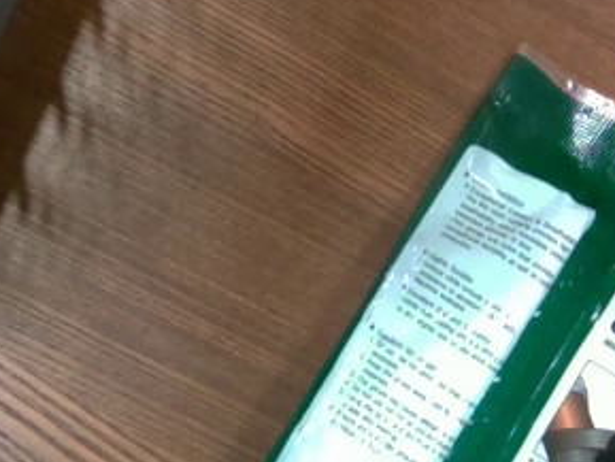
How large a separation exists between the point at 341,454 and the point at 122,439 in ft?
0.265

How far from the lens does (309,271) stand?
262 millimetres

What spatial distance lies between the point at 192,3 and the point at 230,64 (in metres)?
0.029

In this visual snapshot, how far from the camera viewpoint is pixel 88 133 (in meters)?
0.258

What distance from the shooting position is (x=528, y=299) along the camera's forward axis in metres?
0.255

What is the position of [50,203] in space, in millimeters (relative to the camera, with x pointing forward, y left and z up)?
(254, 98, 11)

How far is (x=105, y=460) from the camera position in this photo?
0.820 ft

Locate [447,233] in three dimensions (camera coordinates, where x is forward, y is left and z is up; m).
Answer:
(0.259, -0.050, -0.001)

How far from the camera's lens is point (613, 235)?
0.852 ft

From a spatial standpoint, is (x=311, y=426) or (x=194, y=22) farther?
(x=194, y=22)

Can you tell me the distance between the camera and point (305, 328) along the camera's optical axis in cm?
26.0

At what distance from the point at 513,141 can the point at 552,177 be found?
0.019 m

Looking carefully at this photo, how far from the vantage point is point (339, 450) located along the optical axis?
242mm

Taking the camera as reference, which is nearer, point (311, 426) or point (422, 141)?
point (311, 426)

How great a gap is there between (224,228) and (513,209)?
0.350 feet

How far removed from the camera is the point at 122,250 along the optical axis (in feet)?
0.839

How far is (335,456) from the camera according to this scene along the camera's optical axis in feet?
0.793

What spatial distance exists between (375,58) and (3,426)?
0.198 metres

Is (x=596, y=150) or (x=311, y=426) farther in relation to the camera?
(x=596, y=150)

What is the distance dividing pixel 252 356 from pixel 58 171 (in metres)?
0.101

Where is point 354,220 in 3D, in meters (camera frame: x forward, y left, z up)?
(0.265, -0.017, 0.004)
